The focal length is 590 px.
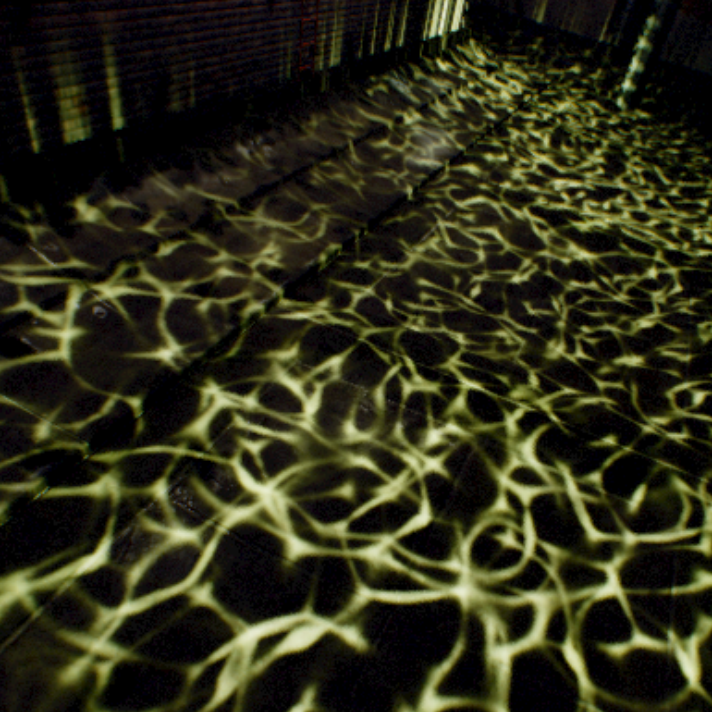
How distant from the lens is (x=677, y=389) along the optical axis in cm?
636

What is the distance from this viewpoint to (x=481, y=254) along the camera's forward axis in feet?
27.8

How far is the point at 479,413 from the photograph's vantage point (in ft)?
18.0

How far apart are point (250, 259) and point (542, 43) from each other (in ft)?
53.9

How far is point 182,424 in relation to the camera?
4923mm

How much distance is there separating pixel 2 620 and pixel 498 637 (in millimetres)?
3073

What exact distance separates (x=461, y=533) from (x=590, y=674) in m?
1.36

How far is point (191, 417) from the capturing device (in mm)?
5000

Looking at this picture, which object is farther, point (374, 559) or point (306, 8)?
point (306, 8)

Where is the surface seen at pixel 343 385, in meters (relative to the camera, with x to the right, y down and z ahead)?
(-0.11, 0.29, 5.67)

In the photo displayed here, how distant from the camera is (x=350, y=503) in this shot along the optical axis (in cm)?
469

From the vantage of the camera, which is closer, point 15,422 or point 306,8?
point 15,422

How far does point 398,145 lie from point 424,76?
357cm

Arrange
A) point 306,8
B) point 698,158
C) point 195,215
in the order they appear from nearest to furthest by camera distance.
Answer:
point 195,215, point 306,8, point 698,158

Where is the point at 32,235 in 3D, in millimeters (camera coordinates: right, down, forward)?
(-2875, -1052, 5794)

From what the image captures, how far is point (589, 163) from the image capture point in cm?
1250

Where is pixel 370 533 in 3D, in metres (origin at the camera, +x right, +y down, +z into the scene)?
(0.12, 1.38, 4.48)

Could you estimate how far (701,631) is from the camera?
12.8 ft

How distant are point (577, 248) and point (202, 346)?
6.04 m

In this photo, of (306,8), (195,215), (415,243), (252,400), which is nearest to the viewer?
(252,400)

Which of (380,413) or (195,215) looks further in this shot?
(195,215)

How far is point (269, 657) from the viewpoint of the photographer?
3.67 m

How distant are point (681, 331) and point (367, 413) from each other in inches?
183
